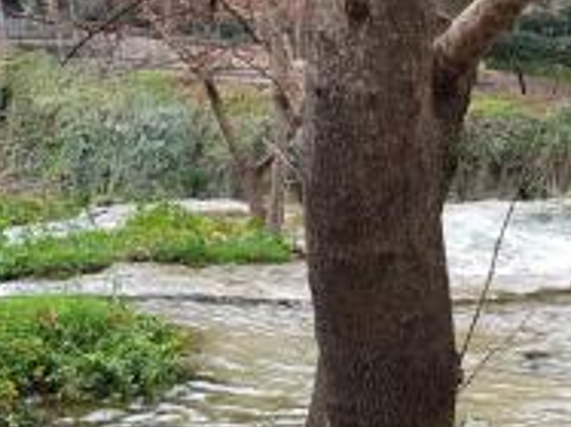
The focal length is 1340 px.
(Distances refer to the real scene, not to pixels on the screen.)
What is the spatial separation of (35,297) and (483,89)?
22.5m

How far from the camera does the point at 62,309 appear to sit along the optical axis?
31.4ft

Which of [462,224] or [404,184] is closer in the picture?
[404,184]

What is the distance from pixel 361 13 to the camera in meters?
1.62

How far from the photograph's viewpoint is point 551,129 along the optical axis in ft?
85.6

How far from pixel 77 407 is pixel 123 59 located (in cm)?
1009

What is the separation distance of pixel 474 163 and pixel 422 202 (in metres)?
24.8

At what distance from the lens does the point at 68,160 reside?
22.2 metres

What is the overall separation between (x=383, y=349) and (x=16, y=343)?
740 centimetres

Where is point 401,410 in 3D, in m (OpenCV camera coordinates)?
(0.15, 0.26, 1.77)

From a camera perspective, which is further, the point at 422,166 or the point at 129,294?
the point at 129,294

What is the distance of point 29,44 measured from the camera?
87.5 feet

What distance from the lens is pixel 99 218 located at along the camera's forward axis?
18033 millimetres

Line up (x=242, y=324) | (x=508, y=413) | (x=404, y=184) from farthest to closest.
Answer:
(x=242, y=324) → (x=508, y=413) → (x=404, y=184)

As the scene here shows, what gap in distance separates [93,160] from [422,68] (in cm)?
2125

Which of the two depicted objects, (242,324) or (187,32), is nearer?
(242,324)

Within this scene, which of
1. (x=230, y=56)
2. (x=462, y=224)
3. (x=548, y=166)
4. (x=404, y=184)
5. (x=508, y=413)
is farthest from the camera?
(x=548, y=166)

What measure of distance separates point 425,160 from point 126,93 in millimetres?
20277

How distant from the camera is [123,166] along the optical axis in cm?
2287

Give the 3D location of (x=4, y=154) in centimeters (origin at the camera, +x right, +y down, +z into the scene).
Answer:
(-442, -93, 2241)

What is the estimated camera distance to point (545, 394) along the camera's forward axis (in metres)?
8.64

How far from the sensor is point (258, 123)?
58.5 feet

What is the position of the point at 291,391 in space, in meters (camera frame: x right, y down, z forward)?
(0.04, 1.17, 8.81)
